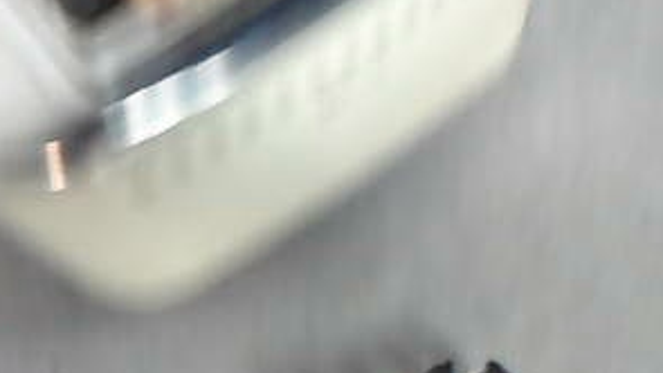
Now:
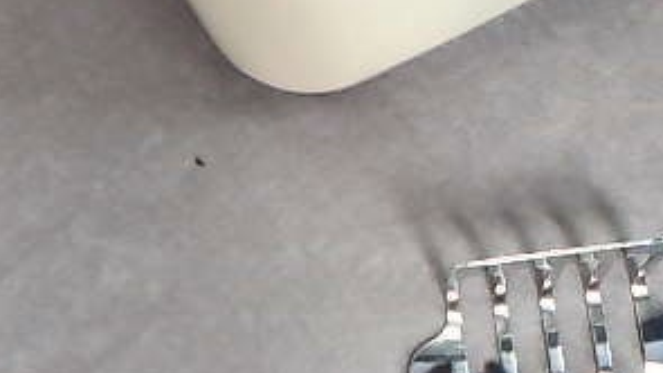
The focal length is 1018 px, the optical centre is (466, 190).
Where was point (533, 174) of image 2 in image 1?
[374, 338]
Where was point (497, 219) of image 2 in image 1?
out of view
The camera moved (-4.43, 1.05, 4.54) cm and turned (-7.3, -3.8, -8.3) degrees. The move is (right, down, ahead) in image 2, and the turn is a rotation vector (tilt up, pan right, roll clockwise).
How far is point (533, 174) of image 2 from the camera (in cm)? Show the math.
In image 1: (374, 338)
Lens distortion: small
Corrected for the turn = (374, 338) rotated by (7.3, 3.8, 8.3) degrees = (431, 198)
Parallax in x = 431 - 533 = -102 px
Pixels from centre = 431 - 466 = -35 px
Depth = (focal length * move right - pixels from centre * move ahead) / parallax = (1018 * (-4.43) - (-35) * 4.54) / (-102) = (-4509.74 - (-158.9)) / (-102) = -4350.84 / (-102) = 42.7 cm
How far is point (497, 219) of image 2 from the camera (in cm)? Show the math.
In image 1: out of view, so can't triangulate
Depth by eye ≈ 42.1 cm
